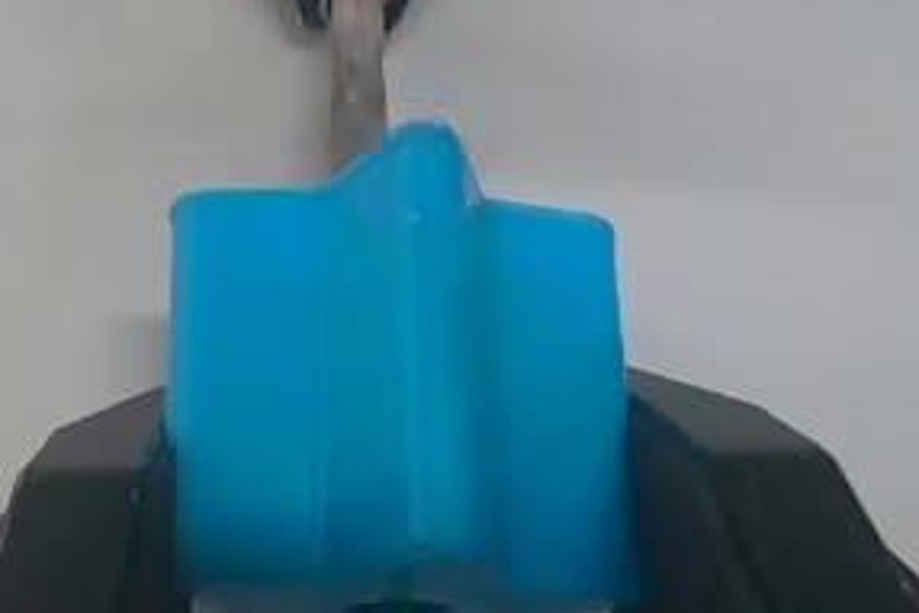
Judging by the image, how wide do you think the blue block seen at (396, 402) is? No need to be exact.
3 cm.
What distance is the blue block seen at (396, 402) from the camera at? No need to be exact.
8 cm.
